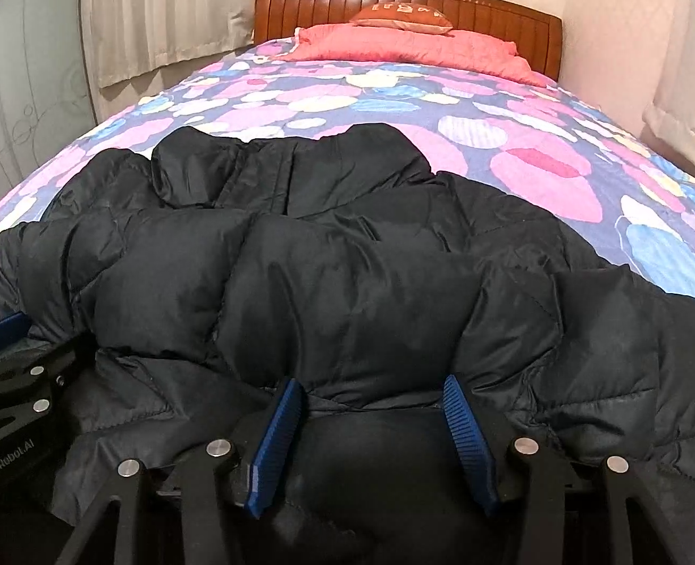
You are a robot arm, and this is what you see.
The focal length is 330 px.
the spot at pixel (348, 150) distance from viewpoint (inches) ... 8
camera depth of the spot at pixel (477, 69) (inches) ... 33
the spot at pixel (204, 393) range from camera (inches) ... 4
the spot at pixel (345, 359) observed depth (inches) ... 4
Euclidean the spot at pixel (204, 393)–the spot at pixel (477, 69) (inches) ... 45
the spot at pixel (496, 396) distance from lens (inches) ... 4
